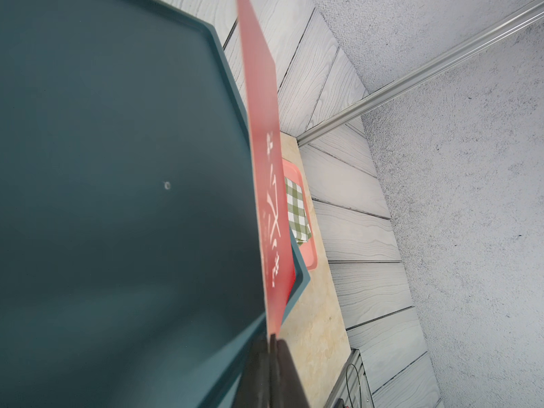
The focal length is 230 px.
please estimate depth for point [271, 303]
9.0 cm
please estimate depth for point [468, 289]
63.2 cm
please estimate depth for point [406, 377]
70.7 cm
